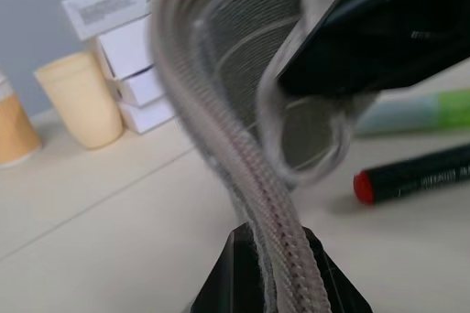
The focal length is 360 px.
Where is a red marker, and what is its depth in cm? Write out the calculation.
Location: (443, 167)
Edge pixels: (437, 152), (445, 184)
Apparent size = sqrt((445 - 437)^2 + (184 - 152)^2) = 33 px
Actual size ≈ 1.7 cm
Distance from the camera = focal length * actual size / apparent size = 360 * 1.7 / 33 = 18.5 cm
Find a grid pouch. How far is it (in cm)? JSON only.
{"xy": [242, 159], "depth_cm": 6.5}
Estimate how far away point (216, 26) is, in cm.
9.1
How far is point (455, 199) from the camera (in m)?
0.175
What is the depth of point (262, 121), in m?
0.101
